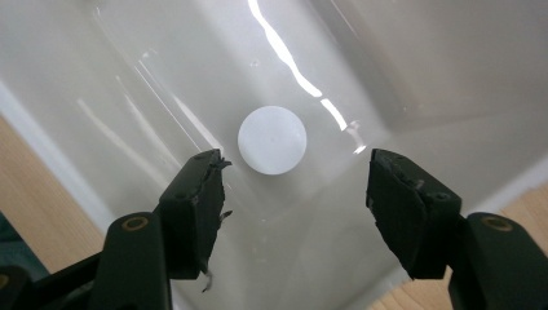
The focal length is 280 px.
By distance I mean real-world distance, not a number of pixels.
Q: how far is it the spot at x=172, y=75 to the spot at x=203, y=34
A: About 39 mm
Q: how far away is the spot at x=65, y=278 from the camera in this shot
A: About 63 mm
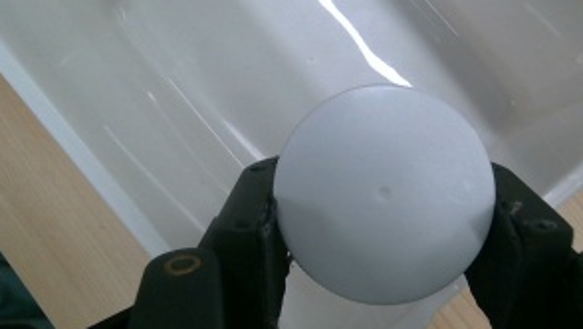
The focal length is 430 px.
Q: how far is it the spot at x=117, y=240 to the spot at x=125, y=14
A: About 141 mm
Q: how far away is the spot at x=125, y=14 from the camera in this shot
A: About 279 mm
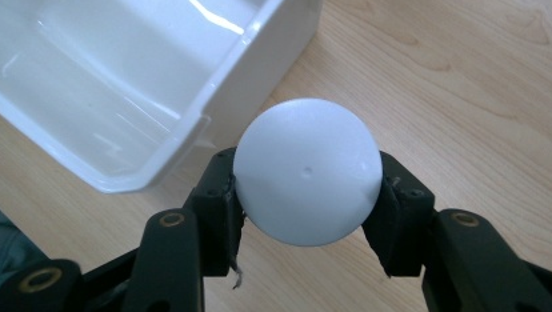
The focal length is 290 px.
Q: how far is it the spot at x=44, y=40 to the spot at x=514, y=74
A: About 404 mm
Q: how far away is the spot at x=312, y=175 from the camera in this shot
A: About 83 mm
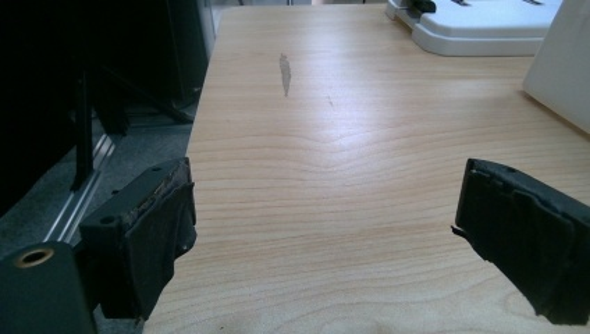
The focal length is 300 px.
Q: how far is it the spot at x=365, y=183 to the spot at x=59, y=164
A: About 1215 mm
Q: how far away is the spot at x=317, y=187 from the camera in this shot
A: About 167 mm
